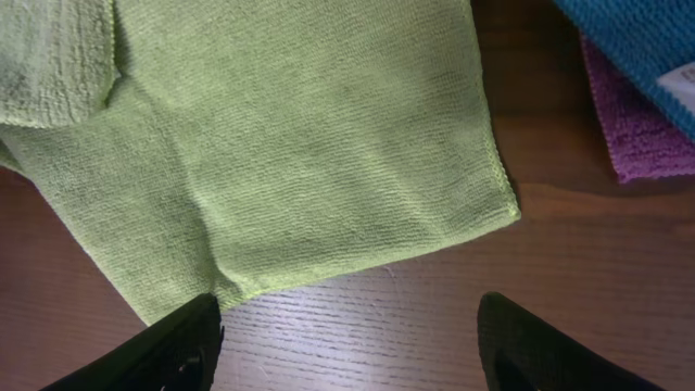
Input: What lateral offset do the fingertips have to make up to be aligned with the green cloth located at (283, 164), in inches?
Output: 1.2 inches left
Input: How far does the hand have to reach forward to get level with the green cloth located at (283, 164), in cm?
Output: 8.9 centimeters
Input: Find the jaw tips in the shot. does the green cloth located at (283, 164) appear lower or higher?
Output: higher
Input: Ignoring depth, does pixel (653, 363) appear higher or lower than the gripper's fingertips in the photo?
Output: lower
